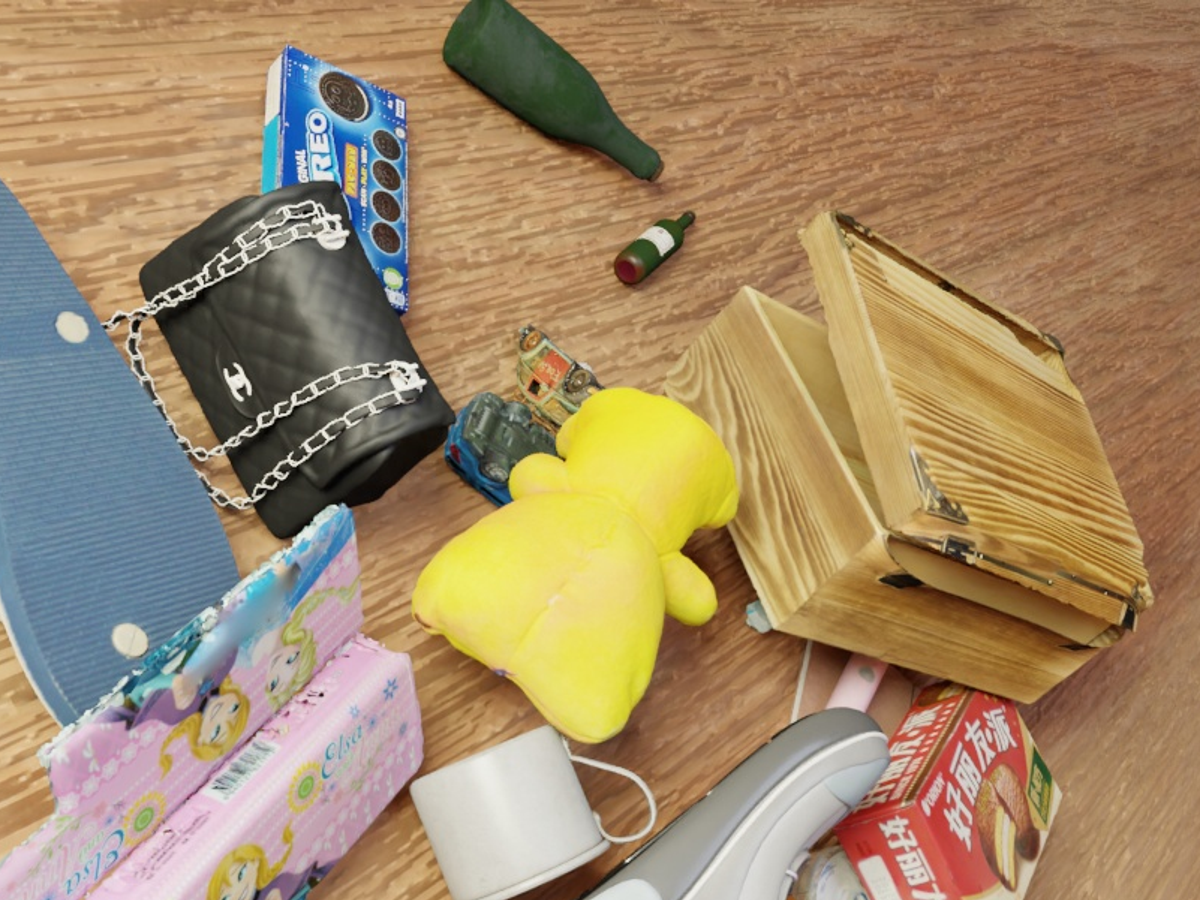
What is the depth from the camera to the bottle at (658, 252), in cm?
97.6
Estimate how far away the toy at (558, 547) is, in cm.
71.6
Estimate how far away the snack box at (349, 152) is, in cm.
78.3
